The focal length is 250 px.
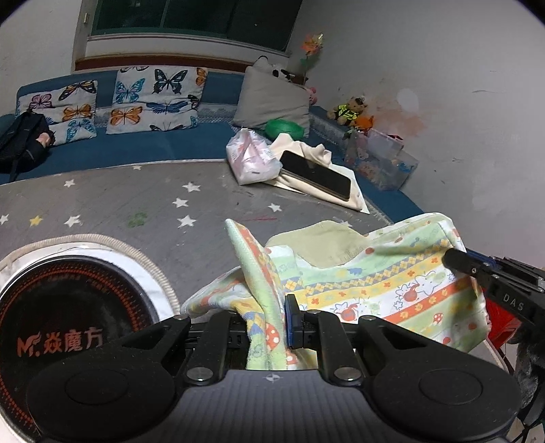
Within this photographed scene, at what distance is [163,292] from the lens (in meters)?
0.257

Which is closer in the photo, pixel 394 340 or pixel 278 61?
pixel 394 340

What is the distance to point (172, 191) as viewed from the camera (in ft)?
1.273

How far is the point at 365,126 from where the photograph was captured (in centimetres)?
164.3

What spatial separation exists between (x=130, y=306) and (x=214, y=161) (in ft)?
1.166

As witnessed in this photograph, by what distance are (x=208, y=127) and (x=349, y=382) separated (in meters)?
1.743

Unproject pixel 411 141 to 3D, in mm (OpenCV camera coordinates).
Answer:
(913, -652, 1412)

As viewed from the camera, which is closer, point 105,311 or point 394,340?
point 394,340

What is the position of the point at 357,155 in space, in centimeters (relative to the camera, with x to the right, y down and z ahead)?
(53.9, -53.8, 150.9)

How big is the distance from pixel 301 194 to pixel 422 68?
1.558 meters

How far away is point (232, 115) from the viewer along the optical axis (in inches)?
66.36

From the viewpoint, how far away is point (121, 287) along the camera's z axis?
24.3 centimetres

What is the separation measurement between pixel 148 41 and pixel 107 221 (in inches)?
86.21

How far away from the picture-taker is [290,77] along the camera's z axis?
176.9 cm

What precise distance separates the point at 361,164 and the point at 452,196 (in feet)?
2.045

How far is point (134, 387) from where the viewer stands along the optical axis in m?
0.048

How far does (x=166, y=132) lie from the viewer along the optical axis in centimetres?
132.3

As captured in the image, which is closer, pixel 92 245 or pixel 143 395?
pixel 143 395

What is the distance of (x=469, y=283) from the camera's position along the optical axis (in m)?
0.193

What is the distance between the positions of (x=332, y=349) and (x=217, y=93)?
1860 mm

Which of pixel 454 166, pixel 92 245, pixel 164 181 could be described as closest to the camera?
pixel 92 245

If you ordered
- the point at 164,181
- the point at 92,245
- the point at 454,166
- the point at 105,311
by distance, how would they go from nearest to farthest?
1. the point at 105,311
2. the point at 92,245
3. the point at 164,181
4. the point at 454,166

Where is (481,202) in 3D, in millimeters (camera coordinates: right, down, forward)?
(1196, -211, 1086)
